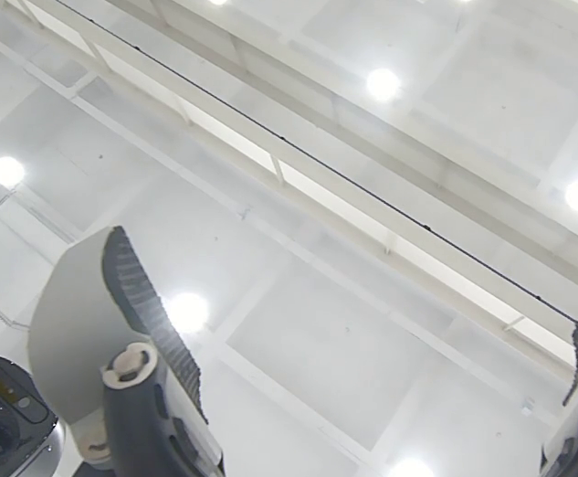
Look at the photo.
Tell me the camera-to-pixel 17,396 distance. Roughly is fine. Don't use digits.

Fifty-two centimetres

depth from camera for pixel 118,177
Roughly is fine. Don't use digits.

Four hundred thirty-five centimetres

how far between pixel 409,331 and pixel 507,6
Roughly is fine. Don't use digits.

Three hundred twenty-six centimetres

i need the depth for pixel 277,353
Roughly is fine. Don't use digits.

Three hundred sixty centimetres

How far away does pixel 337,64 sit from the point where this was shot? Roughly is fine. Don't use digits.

Four hundred twenty-three centimetres

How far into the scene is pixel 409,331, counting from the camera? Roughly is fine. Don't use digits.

Three hundred forty-two centimetres

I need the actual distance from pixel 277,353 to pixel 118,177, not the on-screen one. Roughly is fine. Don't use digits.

Two hundred twenty-one centimetres

